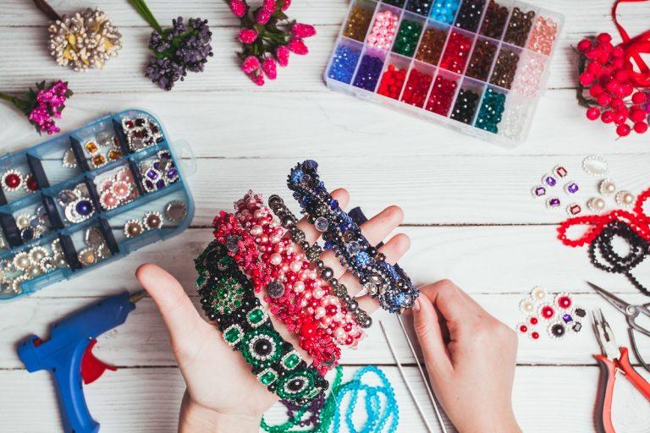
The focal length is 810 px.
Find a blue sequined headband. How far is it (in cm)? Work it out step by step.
Pixel: (349, 241)
Edges: (292, 170), (407, 309)
Size in the image = sqrt((407 - 292)^2 + (309 - 170)^2) = 180 px
Physical size ≈ 12.2 cm
Distance from the camera = focal length * physical size / size in the image = 810 * 12.2 / 180 = 54.9 cm
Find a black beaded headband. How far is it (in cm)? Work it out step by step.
Pixel: (252, 329)
Edges: (198, 256), (308, 402)
Size in the image = sqrt((308 - 198)^2 + (402 - 256)^2) = 183 px
Physical size ≈ 12.1 cm
Distance from the camera = focal length * physical size / size in the image = 810 * 12.1 / 183 = 53.6 cm
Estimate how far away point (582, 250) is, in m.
0.645
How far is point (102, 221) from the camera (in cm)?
62.4
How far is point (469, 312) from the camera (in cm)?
60.9
